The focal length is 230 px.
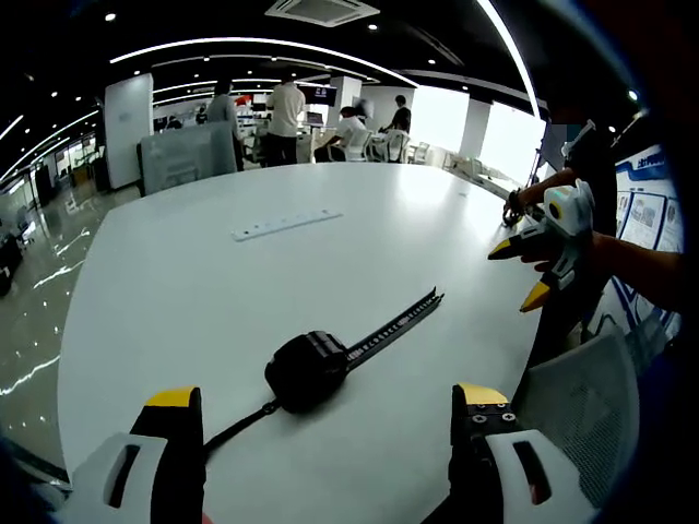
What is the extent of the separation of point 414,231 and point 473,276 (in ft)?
0.63

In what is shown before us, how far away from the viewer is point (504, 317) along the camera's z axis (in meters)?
0.35

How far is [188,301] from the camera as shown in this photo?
12.43 inches

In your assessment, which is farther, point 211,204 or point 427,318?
point 211,204

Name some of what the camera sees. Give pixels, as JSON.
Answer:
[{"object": "ceiling air vent", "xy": [322, 10]}]

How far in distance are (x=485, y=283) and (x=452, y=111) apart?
5.27 m

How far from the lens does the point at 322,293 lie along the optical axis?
0.36 metres

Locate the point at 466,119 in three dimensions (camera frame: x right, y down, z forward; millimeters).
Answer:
(2729, -3296, 3502)

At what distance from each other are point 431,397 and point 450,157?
4.58 m

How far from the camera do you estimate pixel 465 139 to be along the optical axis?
3.73m

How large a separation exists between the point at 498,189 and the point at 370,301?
2.68 meters

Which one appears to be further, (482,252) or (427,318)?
(482,252)

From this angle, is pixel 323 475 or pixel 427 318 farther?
pixel 427 318

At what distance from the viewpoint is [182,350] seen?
0.824 feet

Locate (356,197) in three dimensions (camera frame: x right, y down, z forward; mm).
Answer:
(60, -249, 704)

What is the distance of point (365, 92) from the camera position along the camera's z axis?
4906mm

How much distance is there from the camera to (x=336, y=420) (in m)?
0.22

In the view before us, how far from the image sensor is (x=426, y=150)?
11.954ft
